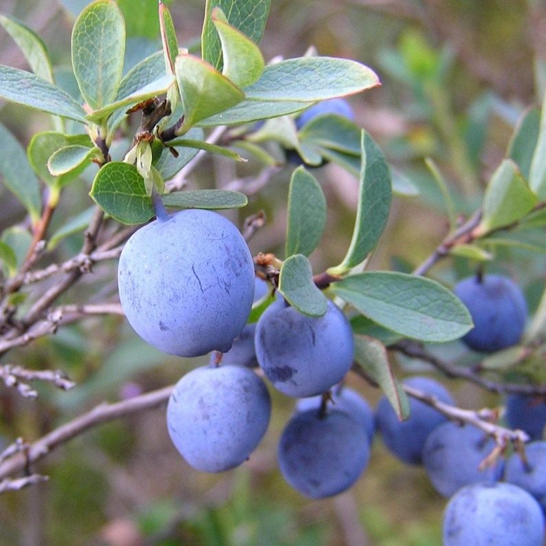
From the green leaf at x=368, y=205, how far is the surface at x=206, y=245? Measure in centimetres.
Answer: about 1.9 cm
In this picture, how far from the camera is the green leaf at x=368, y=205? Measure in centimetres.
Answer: about 8.7 cm
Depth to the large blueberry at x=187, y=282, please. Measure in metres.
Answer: about 0.073 m
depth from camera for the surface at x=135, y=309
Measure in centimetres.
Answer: about 7.5 cm
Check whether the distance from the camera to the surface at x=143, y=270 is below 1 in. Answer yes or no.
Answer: no
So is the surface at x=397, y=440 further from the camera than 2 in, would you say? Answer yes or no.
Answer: yes
